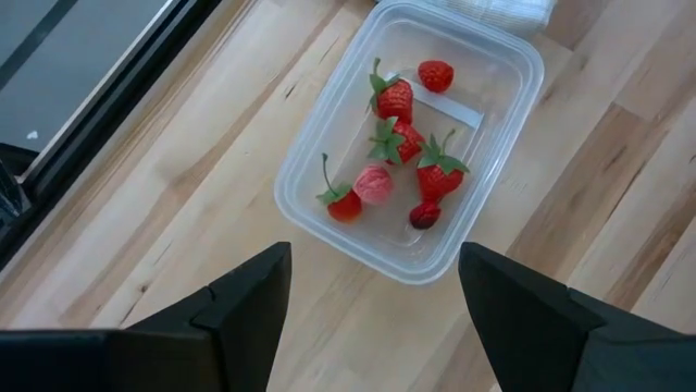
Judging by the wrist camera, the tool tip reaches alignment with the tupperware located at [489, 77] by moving up.
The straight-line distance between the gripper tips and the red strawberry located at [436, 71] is 19.9 cm.
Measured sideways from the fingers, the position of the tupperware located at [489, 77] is 10.0 cm to the right.
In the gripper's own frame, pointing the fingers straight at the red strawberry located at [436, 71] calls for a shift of 5.4 cm to the right and 5.5 cm up.
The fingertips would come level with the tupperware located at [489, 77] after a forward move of 19.8 cm.
